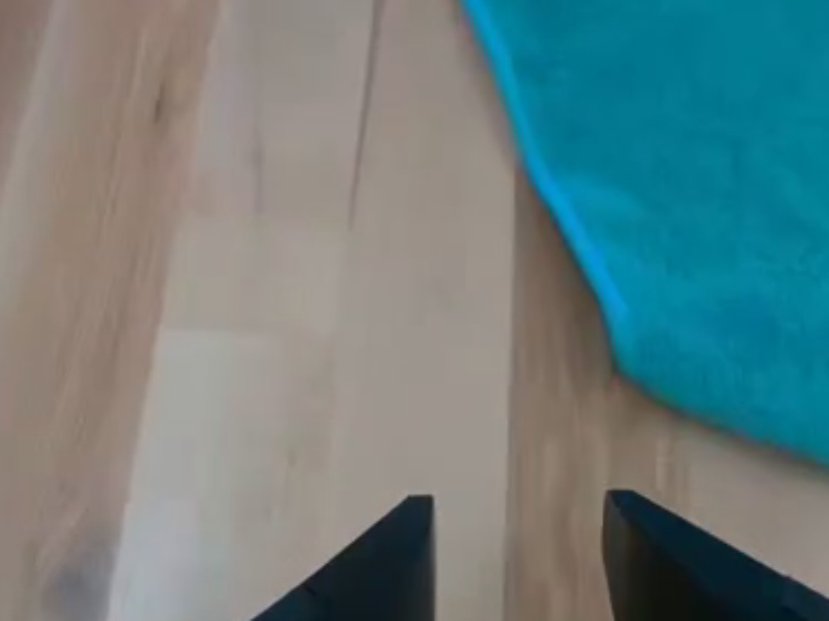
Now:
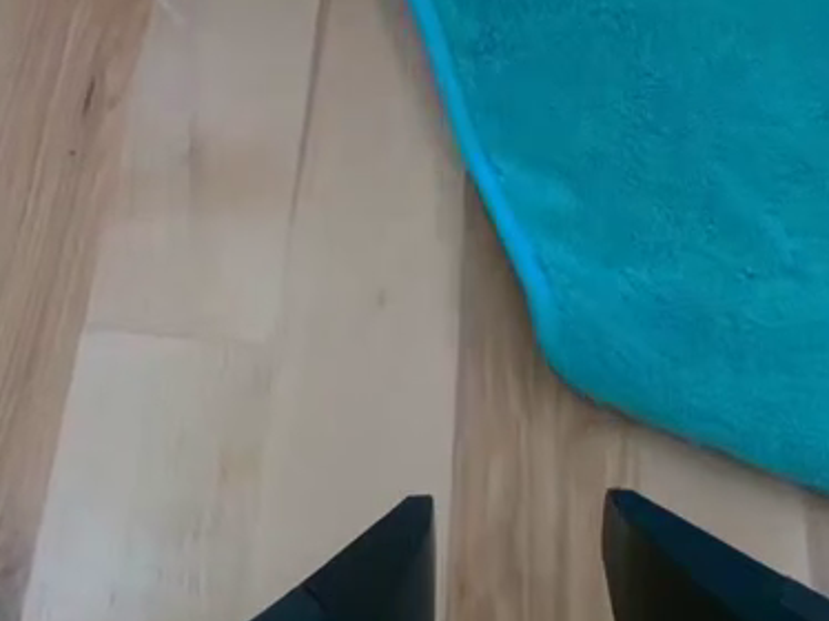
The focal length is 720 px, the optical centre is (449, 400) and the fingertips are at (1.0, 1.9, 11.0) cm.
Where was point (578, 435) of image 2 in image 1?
[626, 432]
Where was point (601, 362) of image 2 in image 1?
[669, 364]
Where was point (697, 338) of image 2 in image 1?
[763, 339]
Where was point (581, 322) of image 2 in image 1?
[642, 324]
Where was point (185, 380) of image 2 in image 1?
[253, 376]
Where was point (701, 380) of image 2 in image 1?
[768, 380]
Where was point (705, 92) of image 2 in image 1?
[766, 98]
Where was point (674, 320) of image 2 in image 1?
[740, 323]
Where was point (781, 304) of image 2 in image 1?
out of view
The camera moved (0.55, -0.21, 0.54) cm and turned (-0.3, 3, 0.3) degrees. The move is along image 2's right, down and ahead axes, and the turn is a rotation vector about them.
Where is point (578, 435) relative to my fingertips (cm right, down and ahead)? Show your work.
Match in image 1: (626, 432)
Lens distortion: small
With the camera's turn undone = (626, 432) rotated by (0.3, -3, -0.3) degrees = (587, 427)
Parallax in x = 587 − 578 = 9 px, too small to triangulate
Depth by eye ≈ 17.9 cm
Right of the camera = (x − centre x) × depth / focal length = (578 − 449) × 17.9 / 720 = 3.2 cm
Down from the camera = (y − centre y) × depth / focal length = (435 − 400) × 17.9 / 720 = 0.9 cm
From the fingertips = (right, down, depth) − fingertips = (3.2, 0.9, 17.9) − (1.0, 1.9, 11.0) = (2.2, -1.0, 6.9) cm
Between the fingers? no
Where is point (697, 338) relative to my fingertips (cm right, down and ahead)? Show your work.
Match in image 1: (763, 339)
Lens distortion: small, but the shift is too small to rely on once the turn is undone
Depth by eye ≈ 18.4 cm
Right of the camera = (x − centre x) × depth / focal length = (697 − 449) × 18.4 / 720 = 6.3 cm
Down from the camera = (y − centre y) × depth / focal length = (338 − 400) × 18.4 / 720 = -1.6 cm
From the fingertips = (right, down, depth) − fingertips = (6.3, -1.6, 18.4) − (1.0, 1.9, 11.0) = (5.3, -3.5, 7.4) cm
Between the fingers? no
